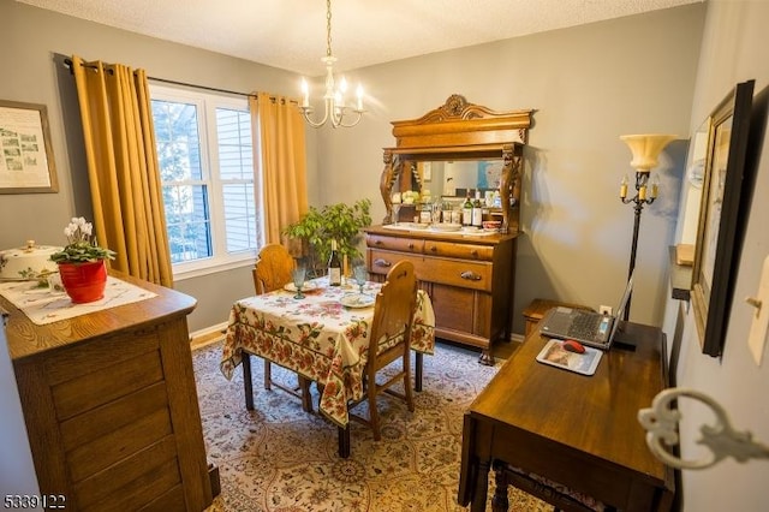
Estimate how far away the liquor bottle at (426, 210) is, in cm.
377.0
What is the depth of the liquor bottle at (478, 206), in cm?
345.9
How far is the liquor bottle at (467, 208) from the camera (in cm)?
351.0
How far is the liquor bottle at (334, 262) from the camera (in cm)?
259.2
